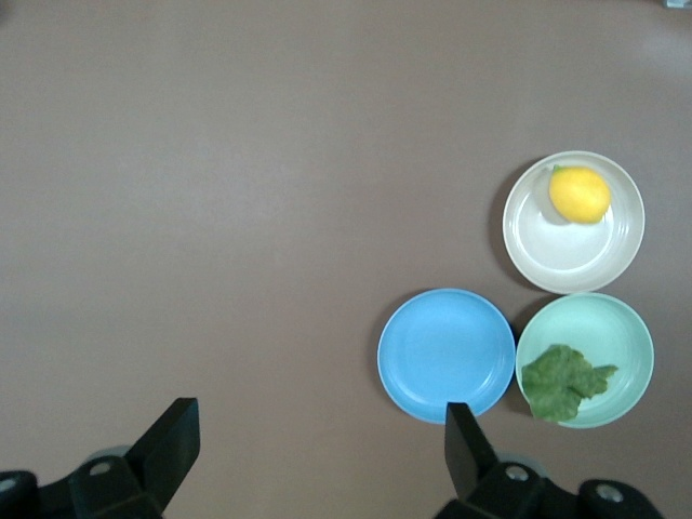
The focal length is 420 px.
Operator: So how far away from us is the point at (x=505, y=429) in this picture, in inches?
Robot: Around 24.9 in.
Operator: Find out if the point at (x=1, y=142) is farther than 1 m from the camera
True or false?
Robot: false
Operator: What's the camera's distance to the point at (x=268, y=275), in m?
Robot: Roughly 0.619 m.
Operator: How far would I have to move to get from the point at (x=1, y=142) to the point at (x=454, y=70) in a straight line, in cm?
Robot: ~66.4 cm
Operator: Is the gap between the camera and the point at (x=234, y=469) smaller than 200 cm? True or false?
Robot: true
